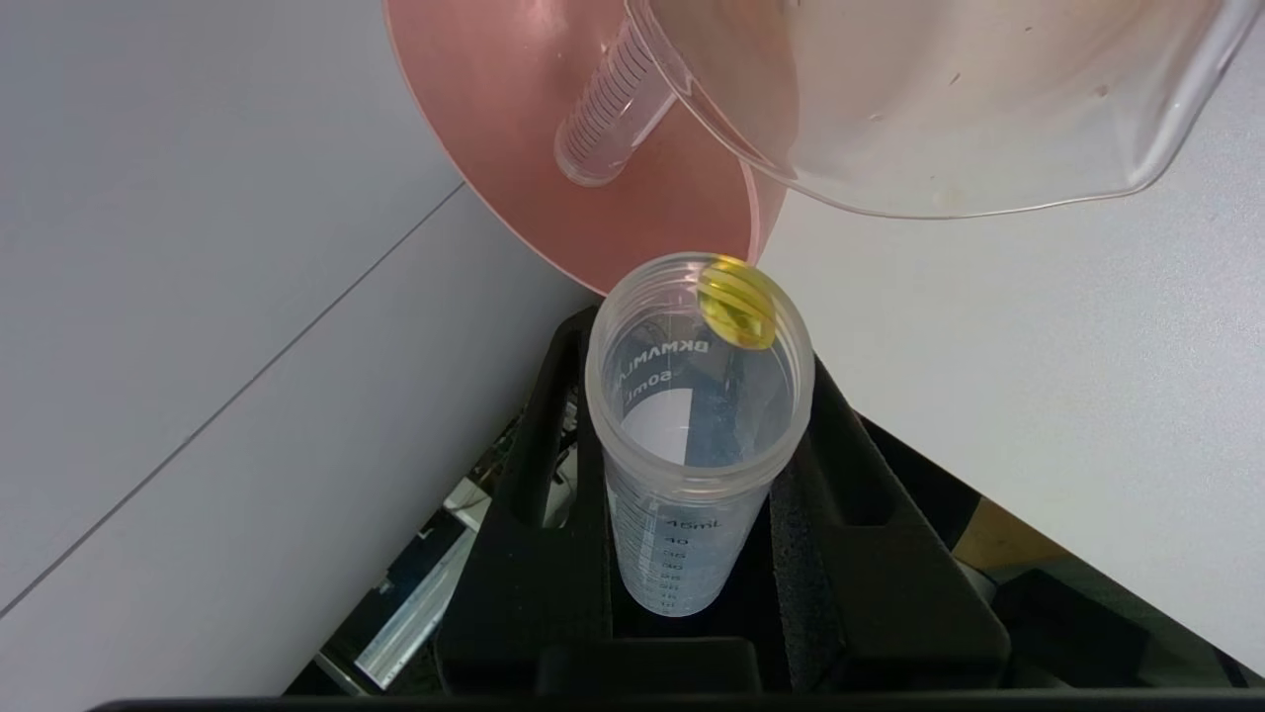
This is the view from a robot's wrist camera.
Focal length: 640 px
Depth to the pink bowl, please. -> About 255 millimetres.
